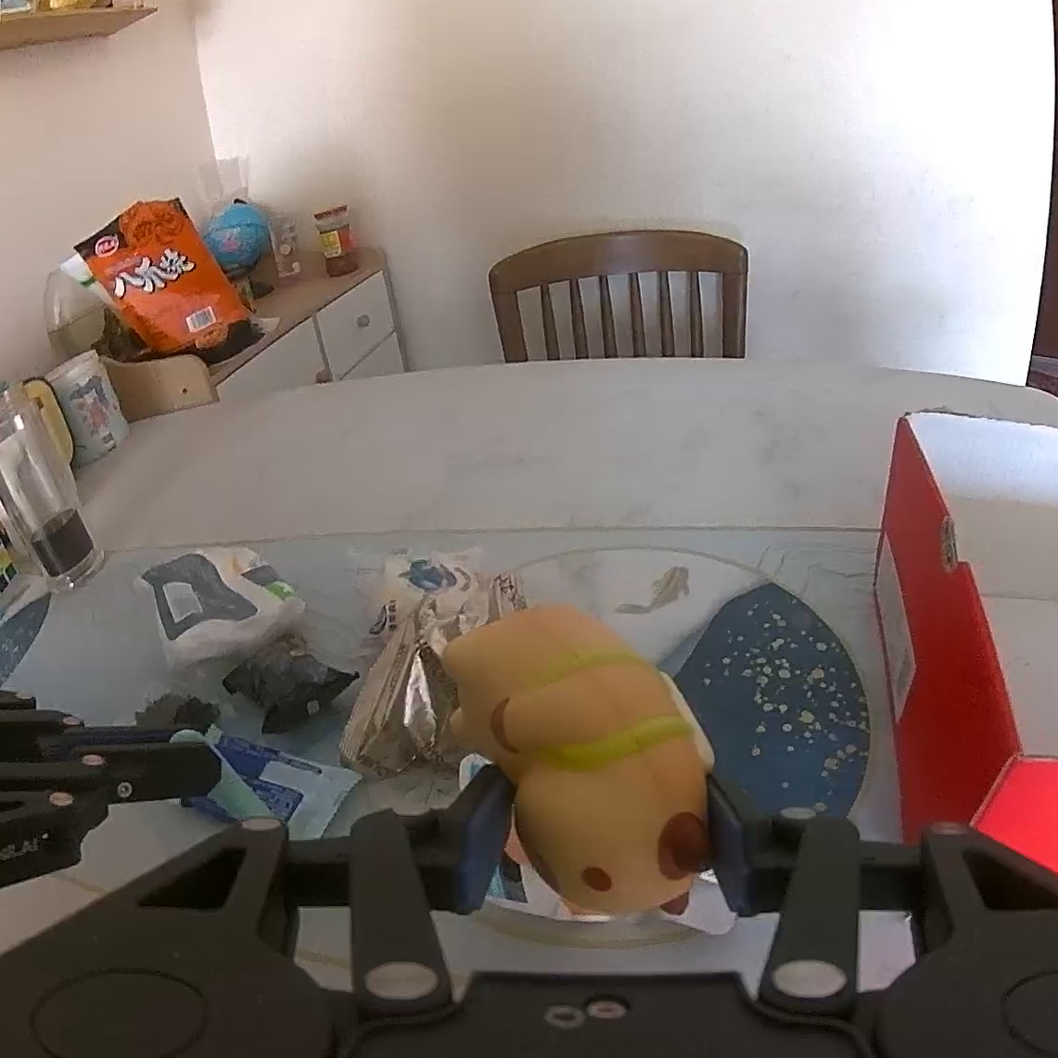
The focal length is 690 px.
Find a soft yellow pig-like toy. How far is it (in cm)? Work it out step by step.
Location: (605, 755)
Edges: (514, 808), (684, 705)
Span in pixels = sqrt((684 - 514)**2 + (808 - 705)**2) = 199 px
True span ~ 3.9 cm
Distance = focal length * true span / span in pixels = 690 * 3.9 / 199 = 13.5 cm
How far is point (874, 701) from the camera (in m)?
0.32
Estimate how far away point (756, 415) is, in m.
0.55
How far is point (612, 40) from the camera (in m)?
0.88
